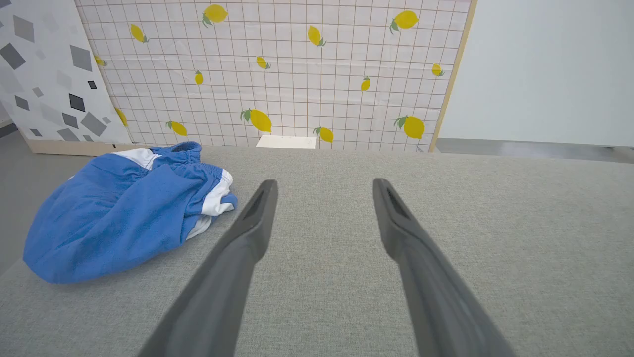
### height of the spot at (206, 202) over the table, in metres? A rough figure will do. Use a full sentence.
Measured up from the table, the spot at (206, 202) is at 0.04 metres.

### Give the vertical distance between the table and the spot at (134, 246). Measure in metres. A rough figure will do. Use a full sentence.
Relative to the table, the height of the spot at (134, 246) is 0.03 metres.

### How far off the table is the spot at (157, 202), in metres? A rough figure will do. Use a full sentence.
Relative to the table, the height of the spot at (157, 202) is 0.05 metres.

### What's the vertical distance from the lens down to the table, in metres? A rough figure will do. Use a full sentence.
The lens's height over the table is 0.21 metres.

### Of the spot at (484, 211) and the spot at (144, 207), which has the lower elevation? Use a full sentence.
Of the spot at (484, 211) and the spot at (144, 207), the spot at (484, 211) is lower.

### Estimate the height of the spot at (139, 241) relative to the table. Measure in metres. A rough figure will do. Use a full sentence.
Measured up from the table, the spot at (139, 241) is at 0.03 metres.

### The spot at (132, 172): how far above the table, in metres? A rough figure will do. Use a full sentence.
Relative to the table, the height of the spot at (132, 172) is 0.04 metres.

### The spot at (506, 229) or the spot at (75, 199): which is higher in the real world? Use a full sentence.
The one that's higher is the spot at (75, 199).

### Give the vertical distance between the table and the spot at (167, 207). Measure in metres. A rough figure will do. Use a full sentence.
The spot at (167, 207) is 0.04 metres above the table.

